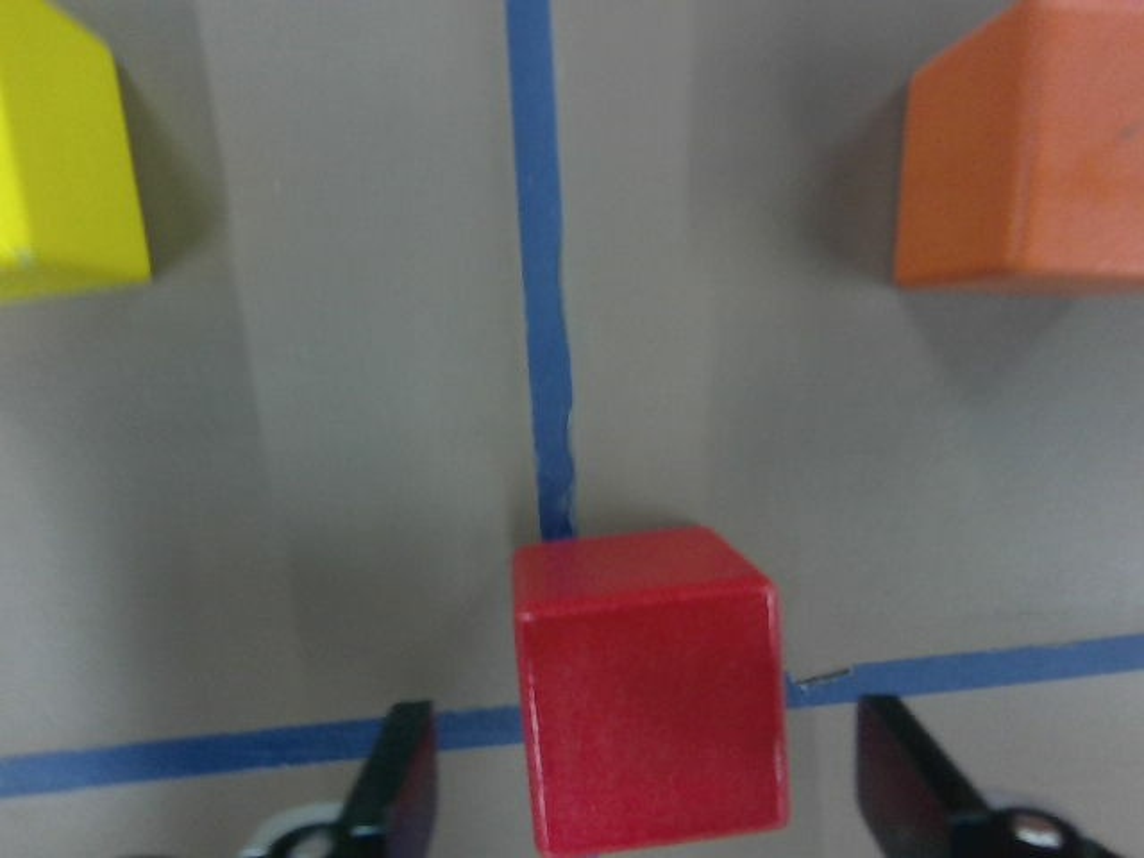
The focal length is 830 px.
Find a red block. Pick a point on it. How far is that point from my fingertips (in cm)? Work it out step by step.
Where the fingertips would meet: pixel (641, 729), depth: about 16.0 cm
Red block: pixel (649, 660), depth: about 15.3 cm
Forward = object depth - fingertip depth = 15.3 - 16.0 = -0.7 cm
Right of the fingertips: about 0.1 cm
Down from the fingertips: about -1.5 cm
Total distance = sqrt(forward^2 + right^2 + down^2) = sqrt((-0.7)^2 + 0.1^2 + (-1.5)^2) = 1.7 cm
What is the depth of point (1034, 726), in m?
0.213
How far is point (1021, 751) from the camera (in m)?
0.214
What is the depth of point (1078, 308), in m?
0.202
